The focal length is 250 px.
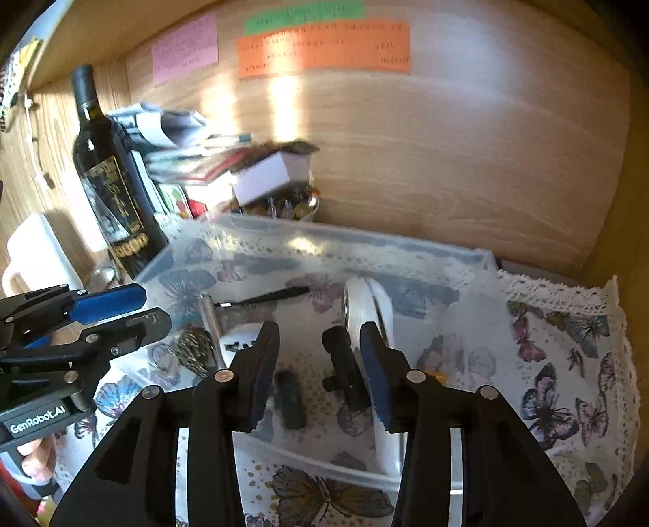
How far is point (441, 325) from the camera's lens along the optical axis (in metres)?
0.198

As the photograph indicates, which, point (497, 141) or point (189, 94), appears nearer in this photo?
point (497, 141)

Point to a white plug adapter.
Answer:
[239, 345]

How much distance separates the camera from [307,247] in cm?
26.8

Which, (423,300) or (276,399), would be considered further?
(423,300)

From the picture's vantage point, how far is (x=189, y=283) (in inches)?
9.67

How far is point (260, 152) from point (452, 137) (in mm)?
209

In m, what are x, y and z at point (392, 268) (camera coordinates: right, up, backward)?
(0.076, 0.000, -0.251)

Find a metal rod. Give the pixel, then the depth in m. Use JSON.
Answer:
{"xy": [211, 324], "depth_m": 0.194}

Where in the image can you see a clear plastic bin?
[405,251]

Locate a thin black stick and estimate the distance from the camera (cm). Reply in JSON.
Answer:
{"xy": [267, 298], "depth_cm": 23.0}

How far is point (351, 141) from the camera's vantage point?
0.260m

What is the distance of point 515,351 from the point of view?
0.542ft

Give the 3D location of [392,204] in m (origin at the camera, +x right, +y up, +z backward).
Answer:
(0.091, 0.079, -0.294)

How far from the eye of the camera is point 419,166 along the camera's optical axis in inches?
9.90

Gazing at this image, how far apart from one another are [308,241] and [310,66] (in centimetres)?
20.3

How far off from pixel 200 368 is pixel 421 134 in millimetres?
307

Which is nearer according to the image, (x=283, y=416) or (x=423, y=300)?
(x=283, y=416)

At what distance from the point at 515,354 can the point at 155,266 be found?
1.307 ft

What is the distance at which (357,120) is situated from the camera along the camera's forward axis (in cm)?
24.2

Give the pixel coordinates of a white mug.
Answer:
(36, 251)

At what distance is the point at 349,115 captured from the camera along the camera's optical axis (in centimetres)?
24.0

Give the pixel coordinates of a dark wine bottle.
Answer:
[109, 183]
